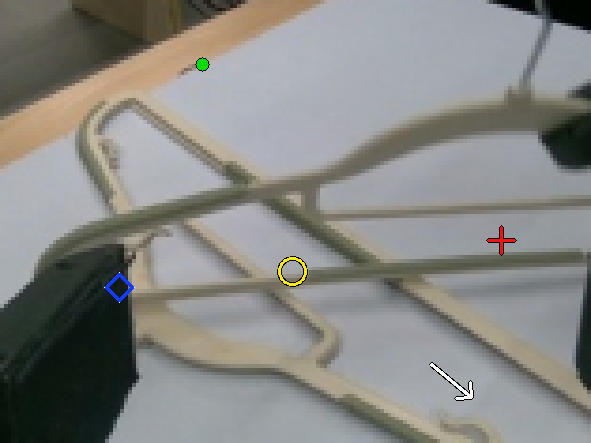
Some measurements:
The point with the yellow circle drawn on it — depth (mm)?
343
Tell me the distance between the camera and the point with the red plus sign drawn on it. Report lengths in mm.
353
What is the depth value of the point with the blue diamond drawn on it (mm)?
91
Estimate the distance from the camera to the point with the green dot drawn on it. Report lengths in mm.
555
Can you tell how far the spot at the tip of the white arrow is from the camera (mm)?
280
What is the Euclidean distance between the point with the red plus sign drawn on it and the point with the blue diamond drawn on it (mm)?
301
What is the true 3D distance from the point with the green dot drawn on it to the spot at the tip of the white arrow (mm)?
396
